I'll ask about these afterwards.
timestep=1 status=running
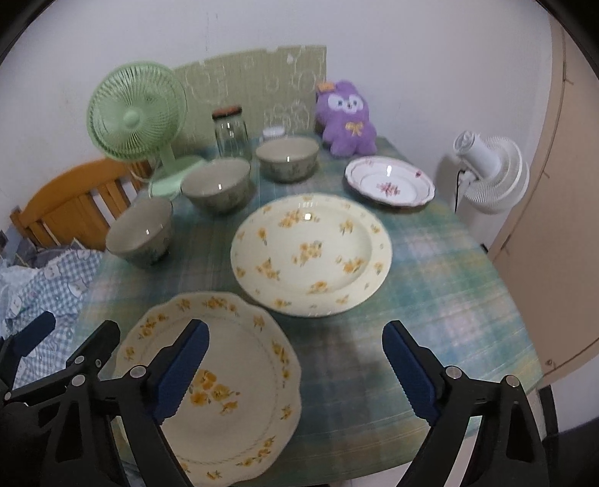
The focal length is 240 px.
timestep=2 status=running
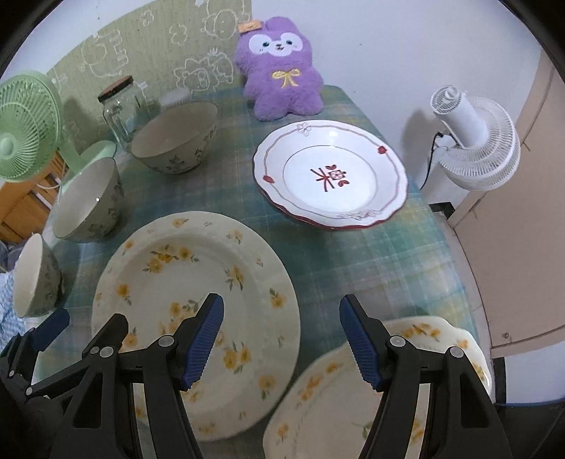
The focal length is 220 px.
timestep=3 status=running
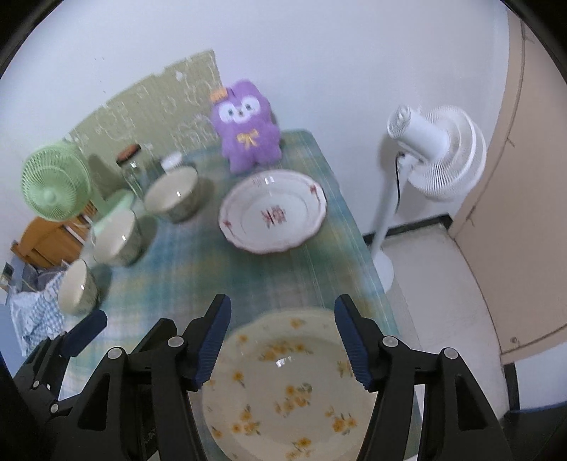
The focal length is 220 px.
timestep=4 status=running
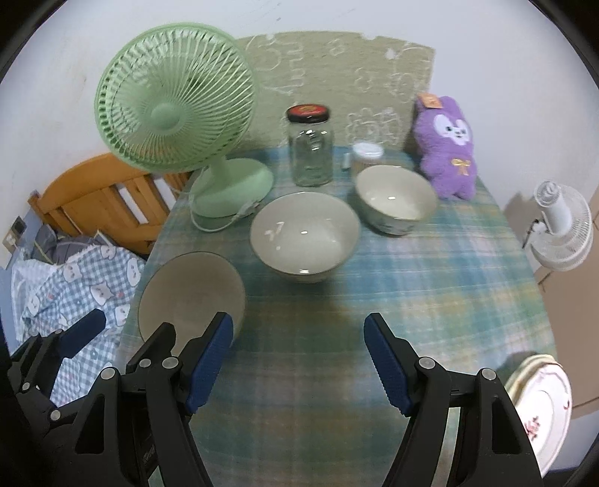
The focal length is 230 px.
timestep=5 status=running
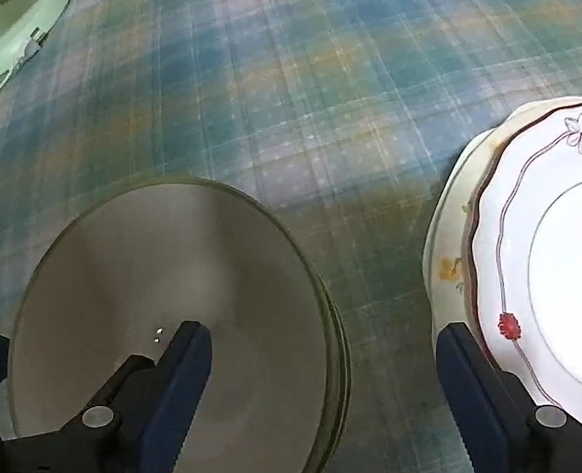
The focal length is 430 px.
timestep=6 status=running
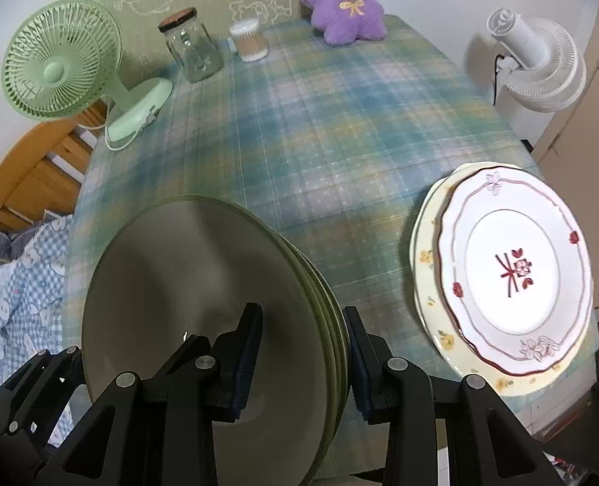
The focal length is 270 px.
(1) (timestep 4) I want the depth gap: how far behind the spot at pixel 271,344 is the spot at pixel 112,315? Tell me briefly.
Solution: Close to 0.239m.
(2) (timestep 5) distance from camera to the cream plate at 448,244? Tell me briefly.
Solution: Maybe 0.175m.
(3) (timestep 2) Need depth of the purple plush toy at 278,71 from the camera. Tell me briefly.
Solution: Looks like 0.260m.
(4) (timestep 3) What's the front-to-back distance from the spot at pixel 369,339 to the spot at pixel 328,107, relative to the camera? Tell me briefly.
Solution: Close to 0.428m.
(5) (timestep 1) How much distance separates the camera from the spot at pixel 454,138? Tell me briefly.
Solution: Roughly 0.658m from the viewpoint.
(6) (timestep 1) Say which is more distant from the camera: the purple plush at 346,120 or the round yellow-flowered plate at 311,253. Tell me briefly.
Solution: Looks like the purple plush.
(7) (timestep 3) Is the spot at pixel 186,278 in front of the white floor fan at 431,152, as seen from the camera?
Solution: Yep
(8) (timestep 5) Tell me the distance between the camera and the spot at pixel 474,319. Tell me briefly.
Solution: Depth: 0.157m.
